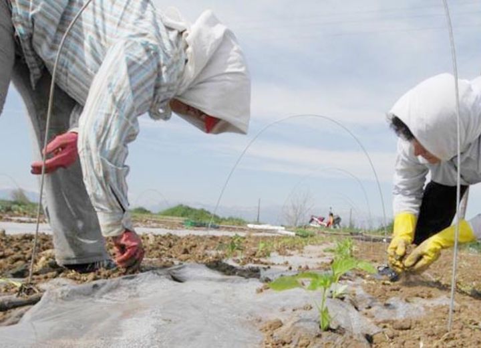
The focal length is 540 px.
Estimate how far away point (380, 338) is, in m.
1.701
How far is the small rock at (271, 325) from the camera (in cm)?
169.2
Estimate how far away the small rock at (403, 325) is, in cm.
180.3
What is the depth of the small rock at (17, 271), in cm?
233.4
